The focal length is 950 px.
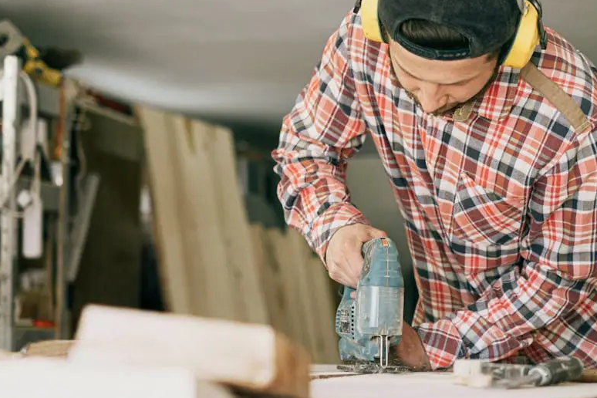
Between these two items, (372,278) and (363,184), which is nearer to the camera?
(372,278)

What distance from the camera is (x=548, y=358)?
7.23ft

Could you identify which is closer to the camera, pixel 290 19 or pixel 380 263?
pixel 380 263

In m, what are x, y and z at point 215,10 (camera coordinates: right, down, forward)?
(-0.40, -0.91, 4.61)

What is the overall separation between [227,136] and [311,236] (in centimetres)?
482

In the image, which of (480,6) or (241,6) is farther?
(241,6)

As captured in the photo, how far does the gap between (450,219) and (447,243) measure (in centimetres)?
10

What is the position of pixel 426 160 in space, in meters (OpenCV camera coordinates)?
(0.27, -0.08, 2.02)

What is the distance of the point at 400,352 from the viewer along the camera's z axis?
1.96 meters

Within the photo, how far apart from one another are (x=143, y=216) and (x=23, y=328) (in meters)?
3.14

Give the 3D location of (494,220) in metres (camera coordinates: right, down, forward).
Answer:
(0.40, 0.04, 1.98)

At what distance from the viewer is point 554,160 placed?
1838 mm

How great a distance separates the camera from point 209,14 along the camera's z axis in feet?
15.3

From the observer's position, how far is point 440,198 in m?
2.04

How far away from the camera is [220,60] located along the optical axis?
18.5 feet

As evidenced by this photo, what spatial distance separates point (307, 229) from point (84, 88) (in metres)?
3.12

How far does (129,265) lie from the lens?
235 inches

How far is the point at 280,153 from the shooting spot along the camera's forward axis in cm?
221

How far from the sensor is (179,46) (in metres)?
5.28

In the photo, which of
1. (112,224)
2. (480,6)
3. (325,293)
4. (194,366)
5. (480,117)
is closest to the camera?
(194,366)

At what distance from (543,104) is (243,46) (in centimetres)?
364

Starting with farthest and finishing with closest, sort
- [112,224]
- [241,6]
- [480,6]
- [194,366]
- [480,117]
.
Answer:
[112,224] → [241,6] → [480,117] → [480,6] → [194,366]

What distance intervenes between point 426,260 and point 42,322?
2469 mm
